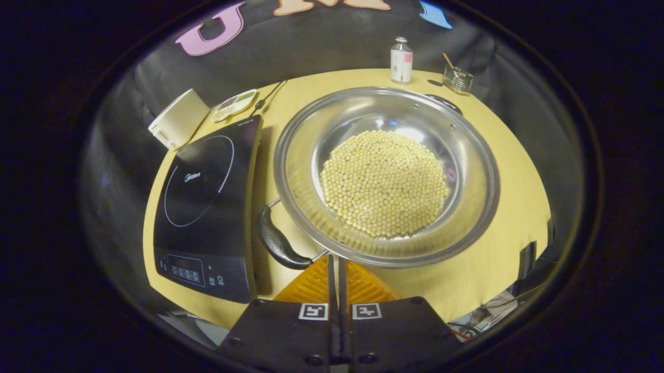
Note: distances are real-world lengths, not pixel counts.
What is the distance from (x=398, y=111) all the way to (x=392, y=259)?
24.0cm

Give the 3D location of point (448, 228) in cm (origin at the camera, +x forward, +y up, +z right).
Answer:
(15.6, -5.1, 13.6)

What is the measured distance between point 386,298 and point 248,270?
15.8 centimetres

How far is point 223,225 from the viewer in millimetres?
183

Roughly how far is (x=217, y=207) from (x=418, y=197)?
0.280 meters

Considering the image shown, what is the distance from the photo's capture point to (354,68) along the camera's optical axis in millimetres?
457

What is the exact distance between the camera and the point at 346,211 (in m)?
0.204

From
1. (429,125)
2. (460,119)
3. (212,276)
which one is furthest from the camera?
(429,125)

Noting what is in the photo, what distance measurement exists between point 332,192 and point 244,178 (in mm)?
129

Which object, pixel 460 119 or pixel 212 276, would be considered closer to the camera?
pixel 212 276

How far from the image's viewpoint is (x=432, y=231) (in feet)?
0.553

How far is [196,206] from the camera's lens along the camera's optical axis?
200 mm

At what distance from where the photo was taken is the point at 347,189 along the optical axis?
8.56 inches

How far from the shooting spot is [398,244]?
164 millimetres

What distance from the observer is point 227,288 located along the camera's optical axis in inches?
5.51

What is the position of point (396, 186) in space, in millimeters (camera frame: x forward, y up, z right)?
(210, 6, 84)

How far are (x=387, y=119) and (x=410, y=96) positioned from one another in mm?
61

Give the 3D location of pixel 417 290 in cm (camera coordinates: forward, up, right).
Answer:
(15.5, -14.5, 10.9)

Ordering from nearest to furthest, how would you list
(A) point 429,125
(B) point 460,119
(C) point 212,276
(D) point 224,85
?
(C) point 212,276 → (B) point 460,119 → (A) point 429,125 → (D) point 224,85

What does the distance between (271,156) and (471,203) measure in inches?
13.10

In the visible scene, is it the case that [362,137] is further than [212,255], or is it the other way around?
[362,137]

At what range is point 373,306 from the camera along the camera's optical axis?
0.201 ft

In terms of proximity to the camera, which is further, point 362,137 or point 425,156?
point 362,137
